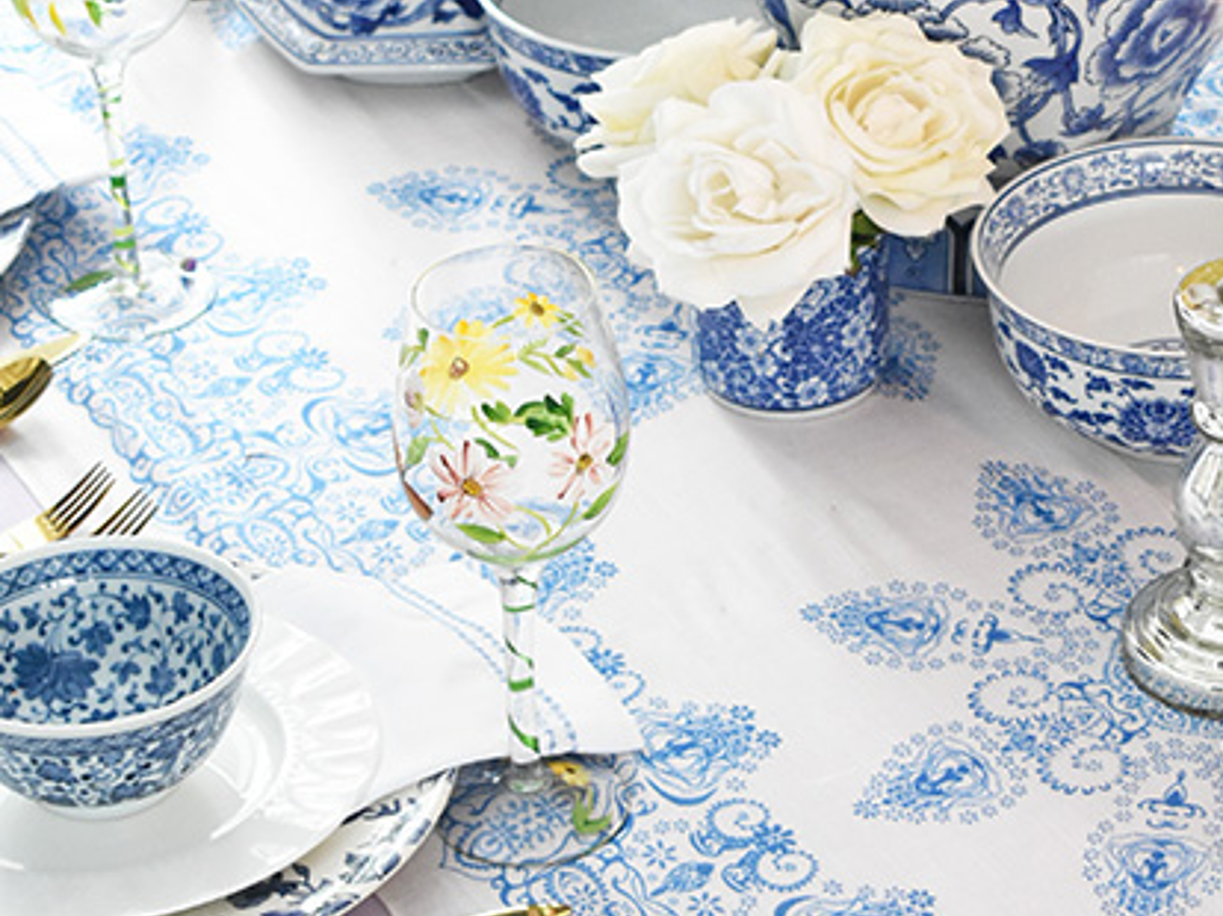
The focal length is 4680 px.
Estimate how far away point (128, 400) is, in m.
1.792
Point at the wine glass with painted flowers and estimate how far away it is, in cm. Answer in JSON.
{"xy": [518, 489], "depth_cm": 153.2}
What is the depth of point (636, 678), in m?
1.640
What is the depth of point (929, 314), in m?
1.849
